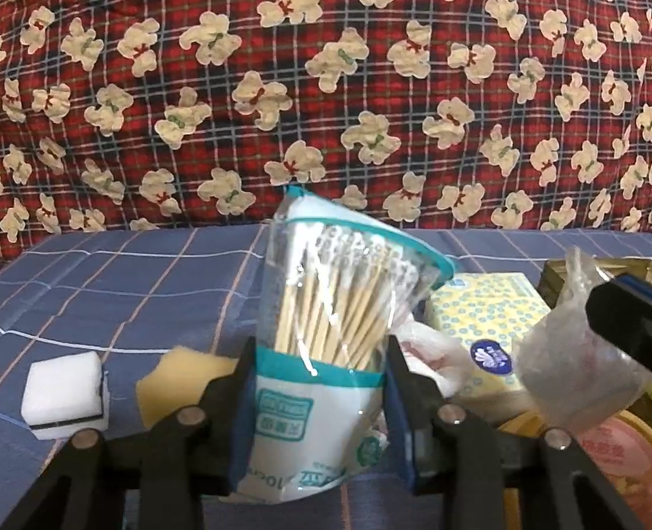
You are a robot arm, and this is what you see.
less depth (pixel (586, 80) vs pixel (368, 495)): pixel (368, 495)
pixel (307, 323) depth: 10.6 cm
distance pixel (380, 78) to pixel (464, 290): 29.7 cm
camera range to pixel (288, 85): 39.5 cm
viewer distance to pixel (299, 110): 41.3 cm
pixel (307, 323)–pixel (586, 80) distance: 61.4 cm
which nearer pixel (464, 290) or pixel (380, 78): pixel (464, 290)
